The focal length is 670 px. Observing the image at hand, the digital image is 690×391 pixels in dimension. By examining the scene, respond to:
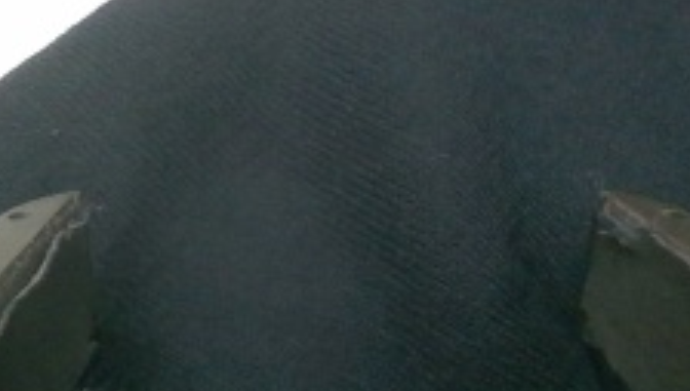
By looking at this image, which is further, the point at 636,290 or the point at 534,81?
the point at 534,81

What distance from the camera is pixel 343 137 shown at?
0.146 m

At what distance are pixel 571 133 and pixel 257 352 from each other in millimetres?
95

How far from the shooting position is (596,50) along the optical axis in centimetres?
18.0

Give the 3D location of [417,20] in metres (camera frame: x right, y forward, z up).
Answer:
(0.018, 0.169, 0.044)

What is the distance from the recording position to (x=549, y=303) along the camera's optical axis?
0.135m

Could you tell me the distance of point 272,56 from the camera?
15.7 cm

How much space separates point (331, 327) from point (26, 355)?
0.195 feet

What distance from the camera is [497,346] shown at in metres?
0.124

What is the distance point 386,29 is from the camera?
16.6 centimetres

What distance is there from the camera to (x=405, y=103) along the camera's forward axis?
6.09 inches

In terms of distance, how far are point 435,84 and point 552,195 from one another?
37mm

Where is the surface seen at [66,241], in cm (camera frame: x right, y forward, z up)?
(-3.8, 8.7, -0.6)

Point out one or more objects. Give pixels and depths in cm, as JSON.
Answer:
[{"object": "dark knit cloth", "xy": [358, 204], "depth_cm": 13.7}]

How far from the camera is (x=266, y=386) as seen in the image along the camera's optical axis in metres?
0.114

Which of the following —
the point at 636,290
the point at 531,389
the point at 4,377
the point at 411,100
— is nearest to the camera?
the point at 4,377

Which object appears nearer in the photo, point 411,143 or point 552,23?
point 411,143

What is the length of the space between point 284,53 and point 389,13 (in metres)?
0.030
